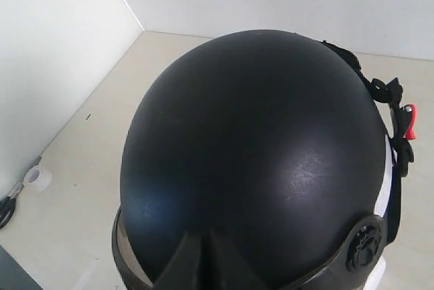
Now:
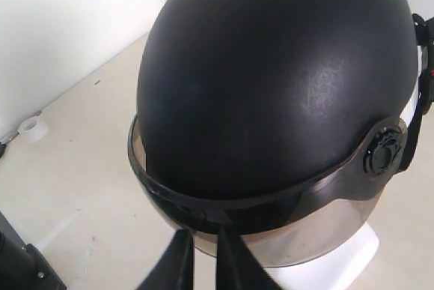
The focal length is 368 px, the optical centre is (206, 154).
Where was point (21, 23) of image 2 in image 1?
[1, 81]
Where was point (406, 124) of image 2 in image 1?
[382, 215]
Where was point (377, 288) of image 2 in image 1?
out of view
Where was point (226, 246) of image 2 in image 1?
on the gripper
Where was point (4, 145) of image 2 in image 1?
[14, 200]
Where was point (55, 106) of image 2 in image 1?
[53, 149]
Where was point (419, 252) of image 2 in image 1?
[426, 261]
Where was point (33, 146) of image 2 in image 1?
[41, 196]
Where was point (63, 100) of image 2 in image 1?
[60, 141]
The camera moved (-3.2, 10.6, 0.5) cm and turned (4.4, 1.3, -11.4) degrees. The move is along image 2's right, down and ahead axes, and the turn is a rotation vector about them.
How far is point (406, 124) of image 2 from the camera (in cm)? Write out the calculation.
Match in image 1: (382, 215)
Lens distortion: small
Corrected for the turn = (382, 215) rotated by (-4.4, -1.3, 11.4) degrees = (357, 277)
Shift in y = 277 − 124 = 153 px
Pixels from centre = 277 − 154 = 123 px
Depth = (focal length × move down − pixels from centre × move ahead) ÷ shift = (368 × 10.6 − 123 × 0.5) ÷ 153 = (3900.8 − 61.5) ÷ 153 = 3839.3 ÷ 153 = 25.1 cm
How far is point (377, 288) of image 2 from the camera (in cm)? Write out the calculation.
Match in image 1: out of view, so can't triangulate
Estimated depth ≈ 46.8 cm
